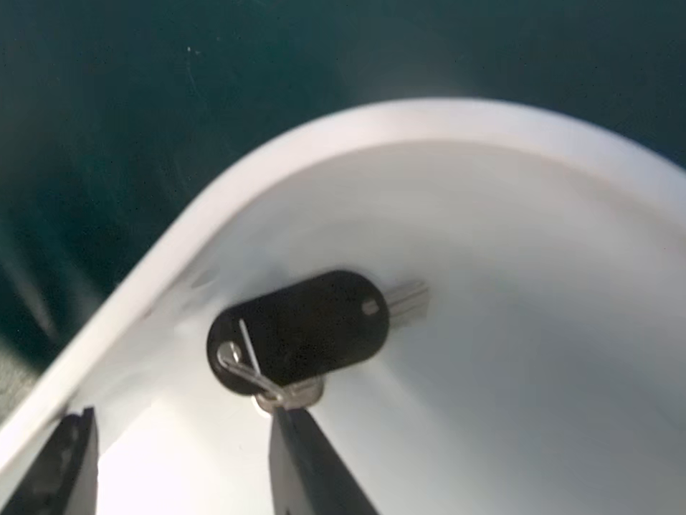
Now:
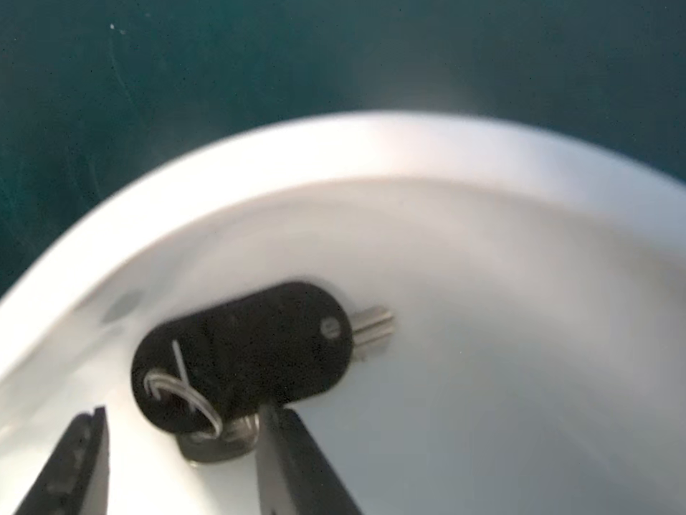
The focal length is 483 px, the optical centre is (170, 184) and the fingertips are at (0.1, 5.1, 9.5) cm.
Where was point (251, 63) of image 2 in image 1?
[304, 72]
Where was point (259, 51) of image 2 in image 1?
[310, 62]
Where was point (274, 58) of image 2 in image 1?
[323, 67]
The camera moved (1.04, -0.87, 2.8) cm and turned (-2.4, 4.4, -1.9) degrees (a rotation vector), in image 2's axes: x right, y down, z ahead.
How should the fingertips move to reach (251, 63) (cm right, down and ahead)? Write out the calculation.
In image 1: (304, 72)
Lens distortion: small
With the camera's turn undone = (304, 72) rotated by (2.4, -4.4, 1.9) degrees = (270, 57)
Shift in x = 270 − 251 = 19 px
Pixels from centre = 270 − 170 = 100 px
Depth = (focal length × move right − pixels from centre × move ahead) ÷ shift = (483 × 1.04 − 100 × 2.8) ÷ 19 = (502.32 − 280) ÷ 19 = 222.32 ÷ 19 = 11.7 cm
Right of the camera ≈ 2.0 cm
Down from the camera ≈ -2.7 cm
Offset = (right, down, depth) − fingertips = (2.0, -2.7, 11.7) − (0.1, 5.1, 9.5) = (1.9, -7.8, 2.2) cm
Would closing now pinch that exact spot? no
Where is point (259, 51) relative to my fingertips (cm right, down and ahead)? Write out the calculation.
In image 1: (310, 62)
Lens distortion: small
With the camera's turn undone = (310, 62) rotated by (2.4, -4.4, 1.9) degrees = (276, 47)
Shift in x = 276 − 259 = 17 px
Pixels from centre = 276 − 170 = 106 px
Depth = (focal length × move right − pixels from centre × move ahead) ÷ shift = (483 × 1.04 − 106 × 2.8) ÷ 17 = (502.32 − 296.8) ÷ 17 = 205.52 ÷ 17 = 12.1 cm
Right of the camera ≈ 2.2 cm
Down from the camera ≈ -3.1 cm
Offset = (right, down, depth) − fingertips = (2.2, -3.1, 12.1) − (0.1, 5.1, 9.5) = (2.1, -8.2, 2.6) cm
Would closing now pinch that exact spot? no
